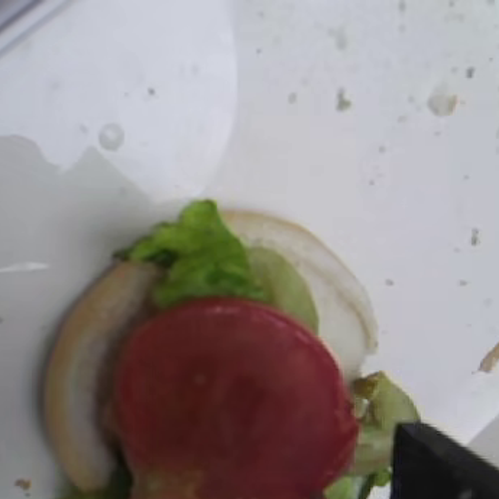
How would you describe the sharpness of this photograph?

Soft and somewhat blurry

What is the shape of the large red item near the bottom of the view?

It has a rounded, roughly circular shape.

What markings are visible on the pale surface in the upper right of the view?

Small scattered specks and crumbs

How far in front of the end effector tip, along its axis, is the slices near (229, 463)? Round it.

about 0.03 m

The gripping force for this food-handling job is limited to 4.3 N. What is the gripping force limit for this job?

4.3 N

